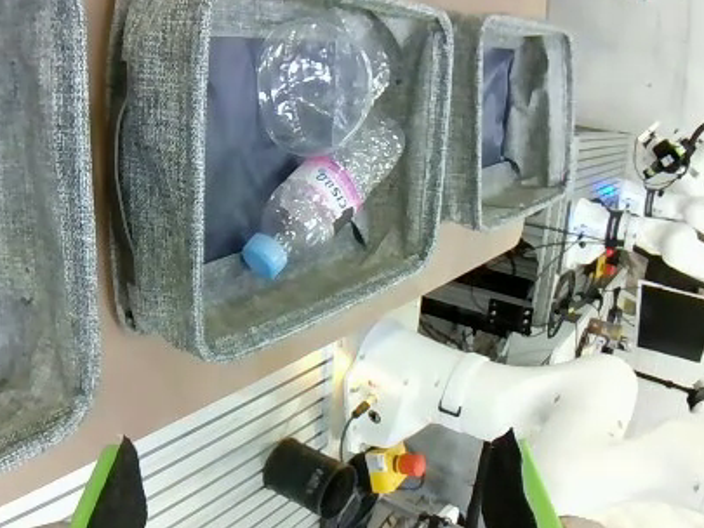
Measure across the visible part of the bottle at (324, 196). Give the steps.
Real size ≈ 5.4 cm
Endpoints: (296, 168), (348, 220)
Size in pixels = √((348 - 296)² + (220 - 168)²) = 74 px
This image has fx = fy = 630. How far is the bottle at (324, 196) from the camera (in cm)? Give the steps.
Depth = focal length × real size / size in pixels = 630 × 5.4 / 74 = 46.0 cm
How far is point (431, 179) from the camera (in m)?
0.53
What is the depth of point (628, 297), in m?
2.30
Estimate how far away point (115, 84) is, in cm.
33.4
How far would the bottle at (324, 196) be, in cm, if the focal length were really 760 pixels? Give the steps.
Depth = focal length × real size / size in pixels = 760 × 5.4 / 74 = 55.5 cm
